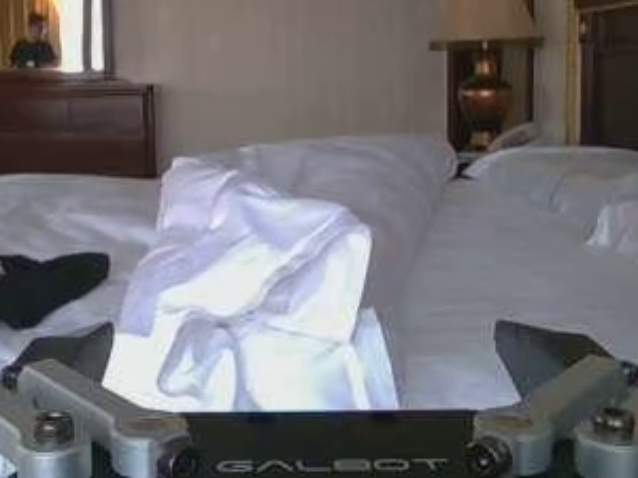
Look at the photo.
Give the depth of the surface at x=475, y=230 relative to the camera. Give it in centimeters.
~188.8 cm.
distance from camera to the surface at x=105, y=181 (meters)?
~2.320 m.
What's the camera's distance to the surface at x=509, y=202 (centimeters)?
~223.1 cm.
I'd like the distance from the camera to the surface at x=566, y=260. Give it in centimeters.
~160.4 cm.
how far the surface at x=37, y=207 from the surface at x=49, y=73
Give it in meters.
~2.558 m.
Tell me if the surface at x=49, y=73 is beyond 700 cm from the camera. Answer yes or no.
No.
